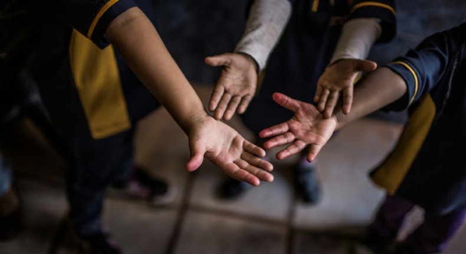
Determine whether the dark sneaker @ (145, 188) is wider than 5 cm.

Yes.

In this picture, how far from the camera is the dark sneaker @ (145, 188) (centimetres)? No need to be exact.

185 cm.

